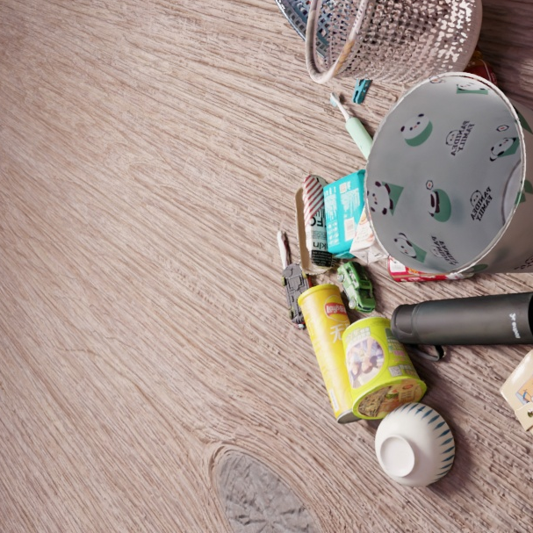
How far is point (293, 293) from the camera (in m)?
1.359
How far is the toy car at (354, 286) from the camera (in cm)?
127.5
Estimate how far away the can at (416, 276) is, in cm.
116.7
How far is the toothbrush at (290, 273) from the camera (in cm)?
141.4
